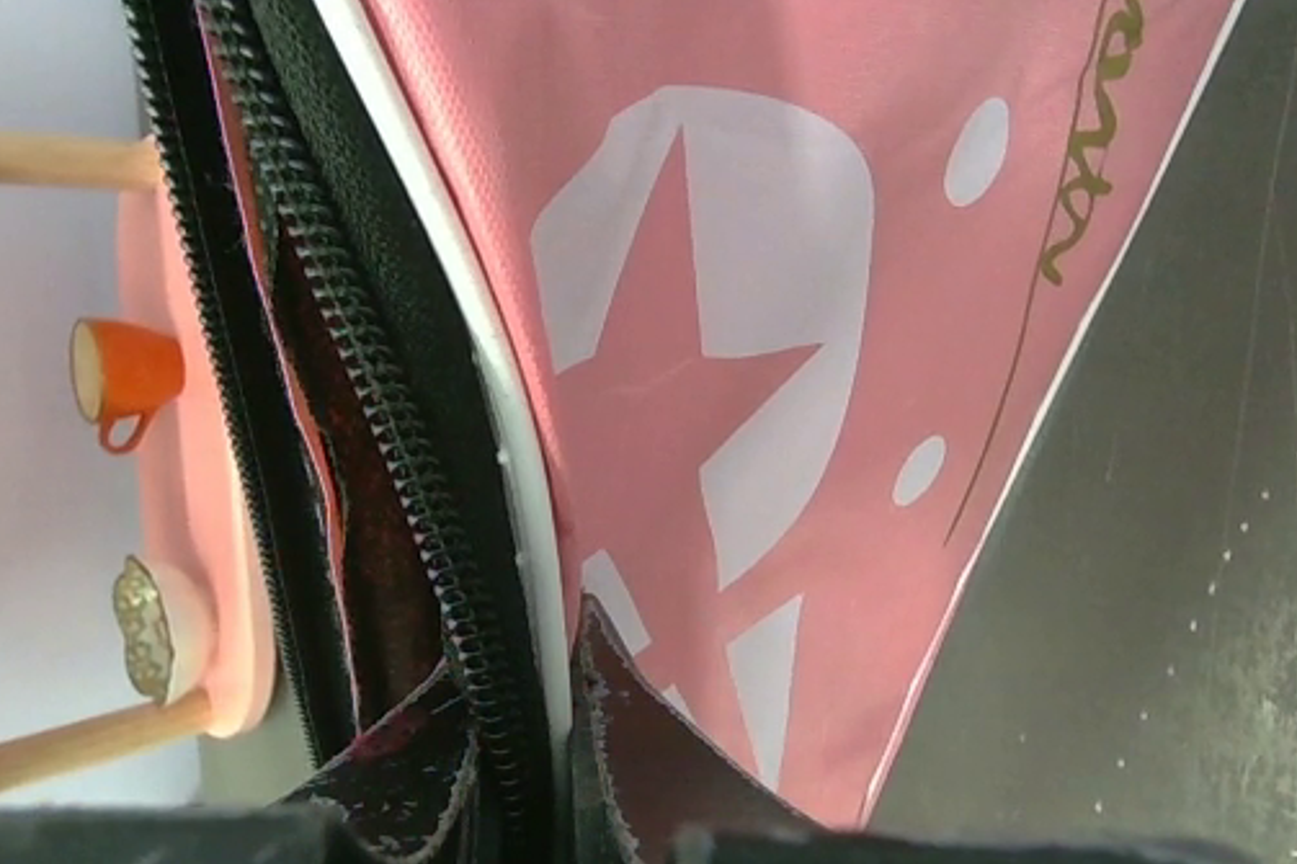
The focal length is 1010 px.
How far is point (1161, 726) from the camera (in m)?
0.257
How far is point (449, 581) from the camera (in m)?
0.101
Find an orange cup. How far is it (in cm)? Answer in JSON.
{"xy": [122, 364], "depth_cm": 61.2}
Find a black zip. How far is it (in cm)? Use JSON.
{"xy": [501, 692], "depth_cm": 10.2}
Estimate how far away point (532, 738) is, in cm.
10.2
